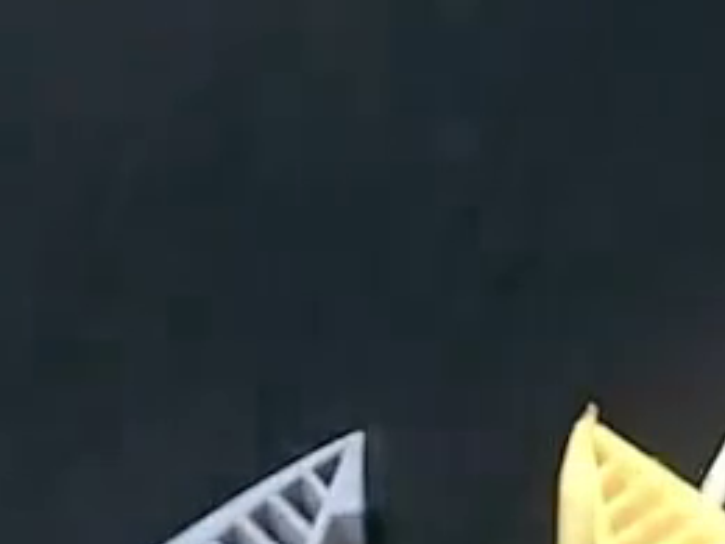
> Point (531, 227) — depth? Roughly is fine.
30 cm.
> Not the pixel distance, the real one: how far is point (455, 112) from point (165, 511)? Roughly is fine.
12 cm.
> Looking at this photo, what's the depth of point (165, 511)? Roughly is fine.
26 cm.
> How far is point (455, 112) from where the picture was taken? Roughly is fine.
32 cm.
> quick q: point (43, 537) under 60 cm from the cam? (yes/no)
Yes.
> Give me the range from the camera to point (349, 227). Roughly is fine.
30 cm.
